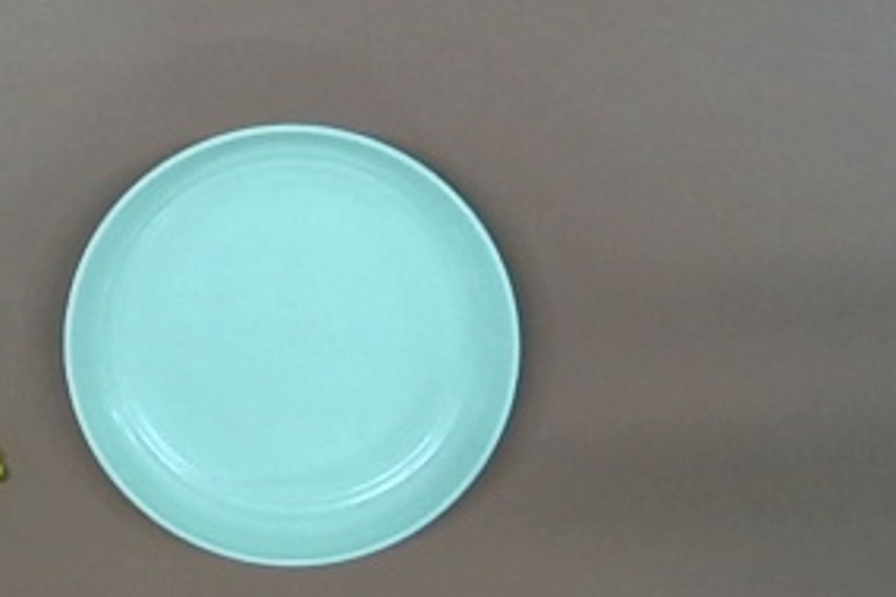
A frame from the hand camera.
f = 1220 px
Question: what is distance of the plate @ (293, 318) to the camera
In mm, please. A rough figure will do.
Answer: About 549 millimetres from the camera.

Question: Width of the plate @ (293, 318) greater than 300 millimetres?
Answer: No.

